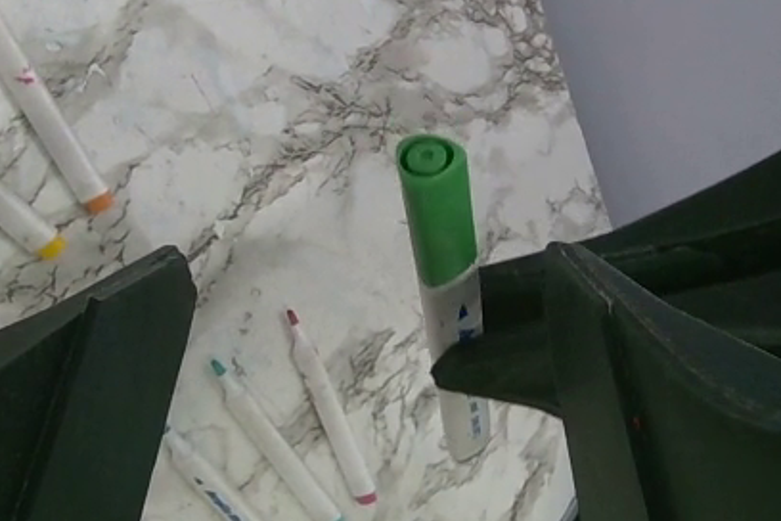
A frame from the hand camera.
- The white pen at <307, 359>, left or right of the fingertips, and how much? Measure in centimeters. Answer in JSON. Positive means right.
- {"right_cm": -3.9}
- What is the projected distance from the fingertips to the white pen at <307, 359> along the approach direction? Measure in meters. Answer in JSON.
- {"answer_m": 0.086}
